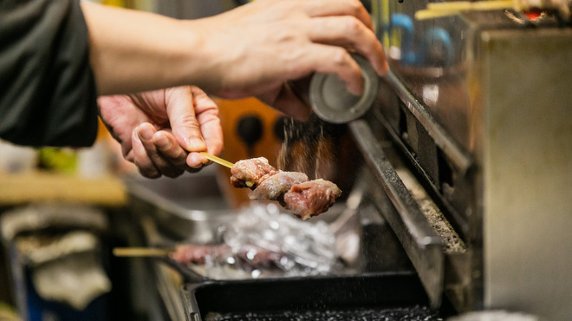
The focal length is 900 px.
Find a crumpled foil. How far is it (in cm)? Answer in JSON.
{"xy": [272, 246], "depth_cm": 107.9}
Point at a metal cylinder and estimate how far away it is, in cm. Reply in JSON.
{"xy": [339, 95], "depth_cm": 74.9}
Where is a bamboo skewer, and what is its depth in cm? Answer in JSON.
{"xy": [141, 252], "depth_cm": 110.6}
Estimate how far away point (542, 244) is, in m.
0.660
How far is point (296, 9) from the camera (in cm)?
69.0
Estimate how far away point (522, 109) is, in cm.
64.5
